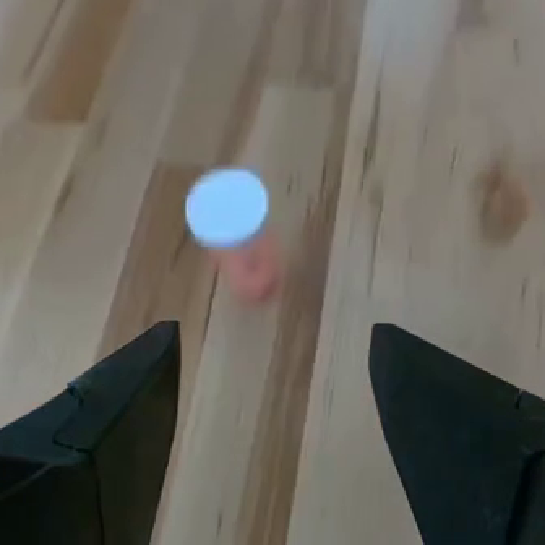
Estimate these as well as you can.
How far to the side of the end effector does the bottle near x=234, y=239 lie?
The horizontal offset in the image from the tool tip to the bottle near x=234, y=239 is 0.4 in to the left.
If the end effector travels 3.1 in straight along where it's pointed, does it stop short of the bottle near x=234, y=239?
no
